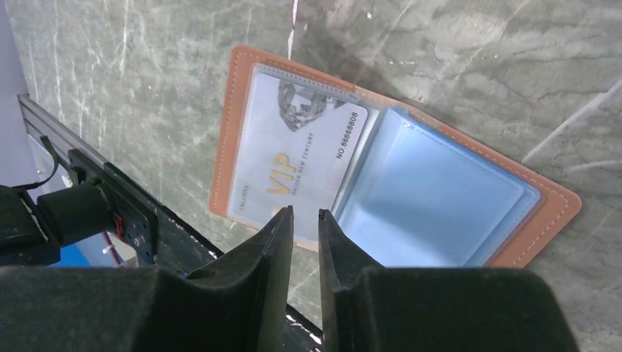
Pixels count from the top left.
the sleeved silver-grey card near [293, 157] distance (gripper tips) (mm): 31
distance from fingertips to the card holder near [234, 125] (mm): 59
